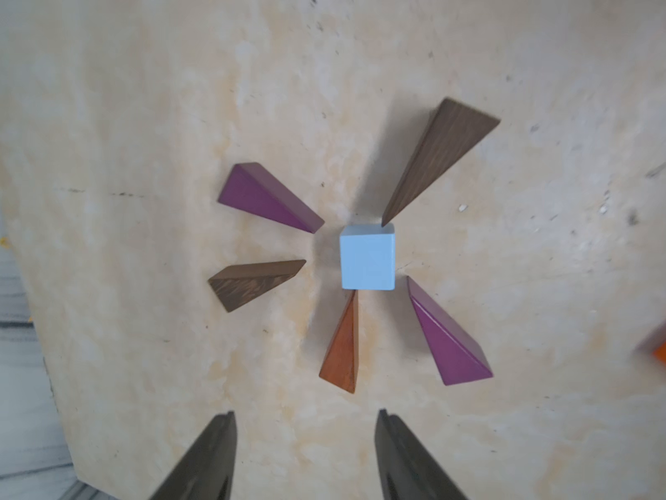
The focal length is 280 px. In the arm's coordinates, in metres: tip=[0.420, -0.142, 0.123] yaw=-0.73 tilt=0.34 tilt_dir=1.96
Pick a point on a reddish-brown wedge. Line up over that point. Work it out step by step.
Reddish-brown wedge: at (343, 346)
Going straight down, the gripper lands at: (342, 304)
Gap right in the image ≈ 0.003 m
Gap up in the image ≈ -0.024 m
Image right, in the arm's axes = (cos(yaw), sin(yaw)) = (cos(-0.73), sin(-0.73)) = (0.745, -0.667)
Image up, in the arm's axes = (-sin(yaw), cos(yaw)) = (0.667, 0.745)
Move = gap right × image right + gap up × image up = 0.003 × (0.745, -0.667) + (-0.024) × (0.667, 0.745) = (-0.014, -0.020) m
New position = tip + move = (0.420, -0.142) + (-0.014, -0.020) = (0.406, -0.162) m
Length of the move = √((-0.014)² + (-0.020)²) = 0.024 m
Lined up before moving (within 0.02 m)? 0.024 ≥ 0.02, so no
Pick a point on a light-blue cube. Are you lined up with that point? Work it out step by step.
Light-blue cube: at (368, 257)
Going straight down, the gripper lands at: (342, 304)
Gap right in the image ≈ 0.014 m
Gap up in the image ≈ 0.034 m
Image right, in the arm's axes = (cos(yaw), sin(yaw)) = (cos(-0.73), sin(-0.73)) = (0.745, -0.667)
Image up, in the arm's axes = (-sin(yaw), cos(yaw)) = (0.667, 0.745)
Move = gap right × image right + gap up × image up = 0.014 × (0.745, -0.667) + 0.034 × (0.667, 0.745) = (0.033, 0.016) m
New position = tip + move = (0.420, -0.142) + (0.033, 0.016) = (0.453, -0.126) m
Length of the move = √(0.033² + 0.016²) = 0.037 m
Lined up (within 0.02 m)? 0.037 ≥ 0.02, so no
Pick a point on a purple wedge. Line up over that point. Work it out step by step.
Purple wedge: at (451, 338)
Going straight down, the gripper lands at: (342, 304)
Gap right in the image ≈ 0.061 m
Gap up in the image ≈ -0.007 m
Image right, in the arm's axes = (cos(yaw), sin(yaw)) = (cos(-0.73), sin(-0.73)) = (0.745, -0.667)
Image up, in the arm's axes = (-sin(yaw), cos(yaw)) = (0.667, 0.745)
Move = gap right × image right + gap up × image up = 0.061 × (0.745, -0.667) + (-0.007) × (0.667, 0.745) = (0.041, -0.046) m
New position = tip + move = (0.420, -0.142) + (0.041, -0.046) = (0.461, -0.188) m
Length of the move = √(0.041² + (-0.046)²) = 0.062 m
Lined up before moving (within 0.02 m)? 0.062 ≥ 0.02, so no
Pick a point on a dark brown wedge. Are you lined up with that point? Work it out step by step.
Dark brown wedge: at (438, 156)
Going straight down, the gripper lands at: (342, 304)
Gap right in the image ≈ 0.041 m
Gap up in the image ≈ 0.081 m
Image right, in the arm's axes = (cos(yaw), sin(yaw)) = (cos(-0.73), sin(-0.73)) = (0.745, -0.667)
Image up, in the arm's axes = (-sin(yaw), cos(yaw)) = (0.667, 0.745)
Move = gap right × image right + gap up × image up = 0.041 × (0.745, -0.667) + 0.081 × (0.667, 0.745) = (0.085, 0.033) m
New position = tip + move = (0.420, -0.142) + (0.085, 0.033) = (0.505, -0.109) m
Length of the move = √(0.085² + 0.033²) = 0.091 m
Lined up (within 0.02 m)? 0.091 ≥ 0.02, so no
